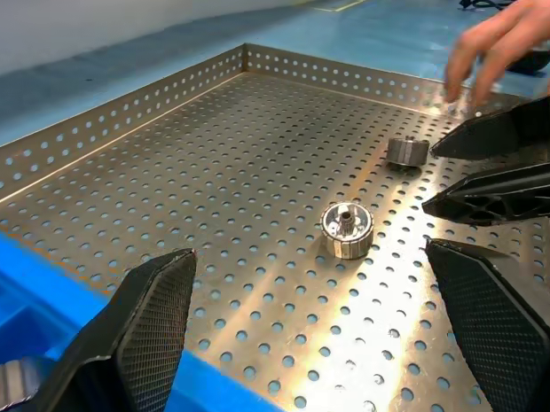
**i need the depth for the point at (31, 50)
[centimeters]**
47.3 cm.

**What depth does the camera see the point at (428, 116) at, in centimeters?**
The camera is 41.1 cm from the point at (428, 116).

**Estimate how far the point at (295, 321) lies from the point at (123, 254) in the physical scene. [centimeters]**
About 12.4 cm.

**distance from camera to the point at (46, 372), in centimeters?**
14.6 cm from the camera.

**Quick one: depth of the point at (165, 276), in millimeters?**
I'd estimate 82 mm.

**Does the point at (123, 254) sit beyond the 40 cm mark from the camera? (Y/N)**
N

